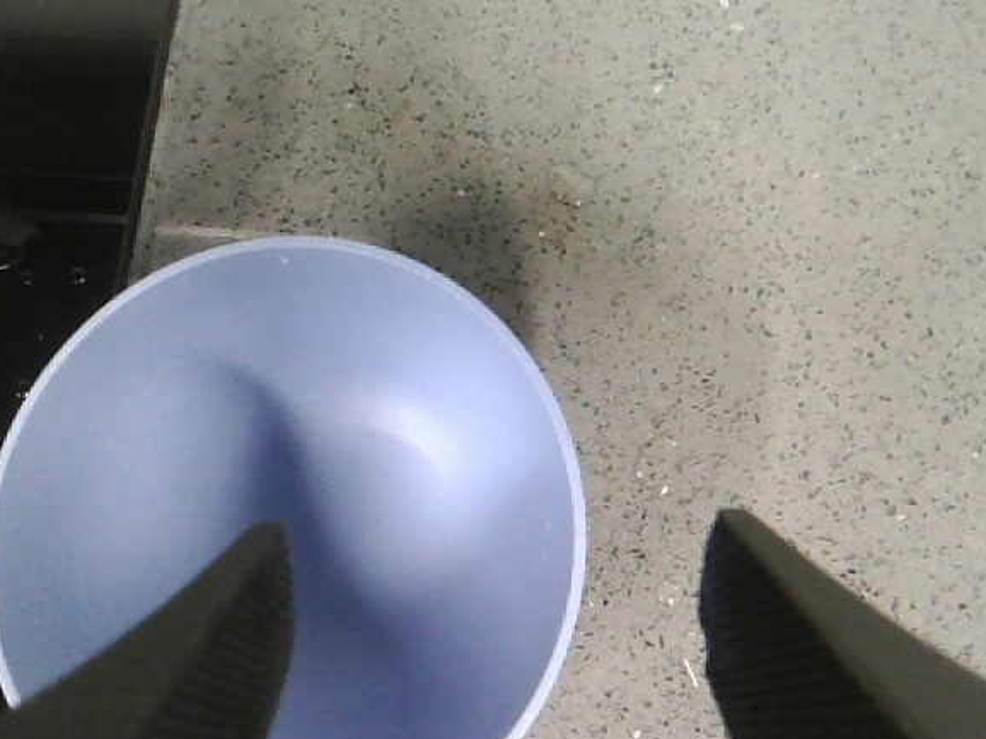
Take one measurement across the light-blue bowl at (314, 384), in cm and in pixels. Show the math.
Real size ~ 14.6 cm
Edge pixels: (14, 423), (581, 587)
Size in the image = sqrt((581 - 14)**2 + (587 - 423)**2) = 590 px
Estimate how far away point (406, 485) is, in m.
0.264
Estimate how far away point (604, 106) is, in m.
0.301
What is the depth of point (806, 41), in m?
0.301
